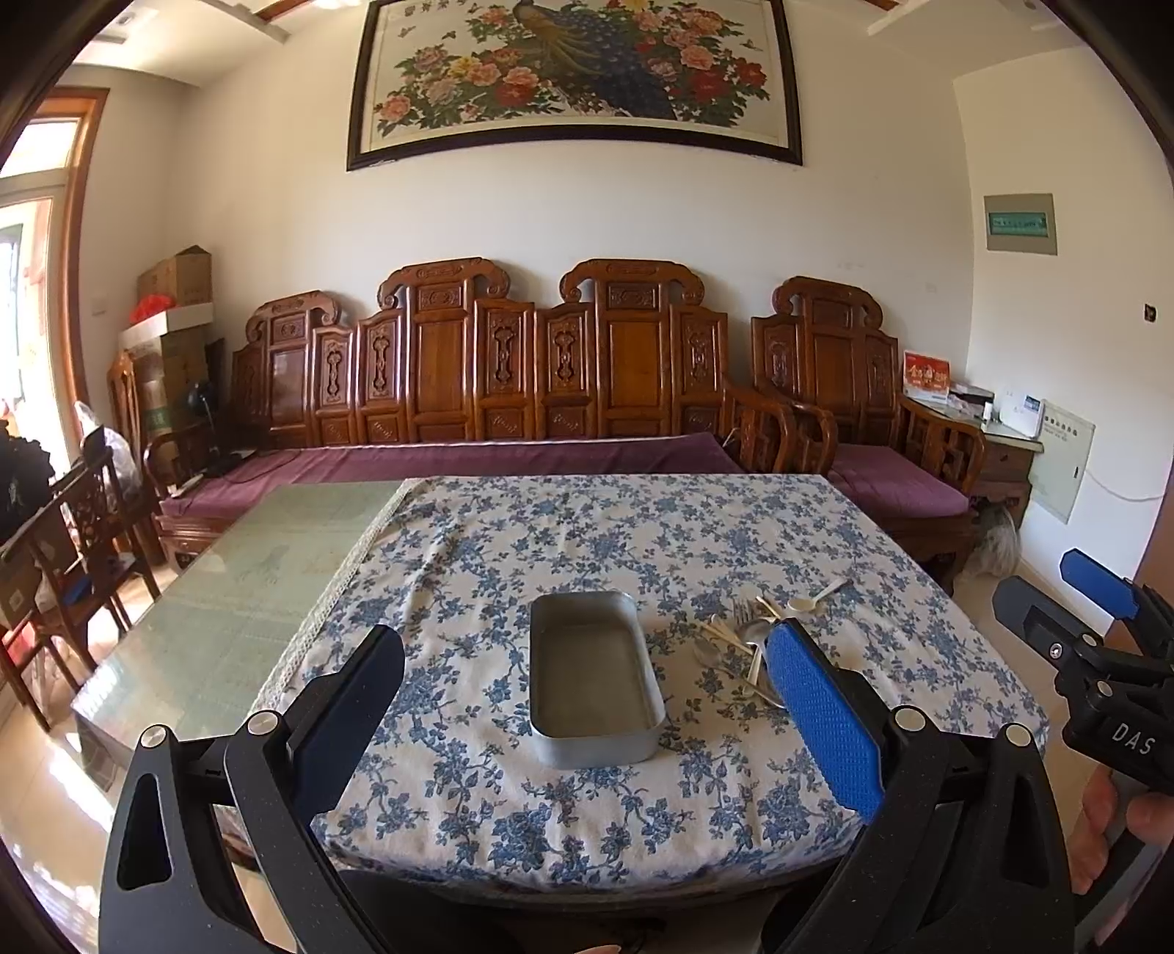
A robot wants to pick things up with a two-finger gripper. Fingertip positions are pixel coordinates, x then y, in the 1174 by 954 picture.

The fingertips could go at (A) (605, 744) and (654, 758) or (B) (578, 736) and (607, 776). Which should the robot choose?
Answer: B

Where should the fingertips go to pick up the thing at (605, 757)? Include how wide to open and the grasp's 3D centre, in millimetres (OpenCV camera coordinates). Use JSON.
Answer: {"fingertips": [[602, 732], [619, 778]], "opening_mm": 53, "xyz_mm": [22, 229, 359]}

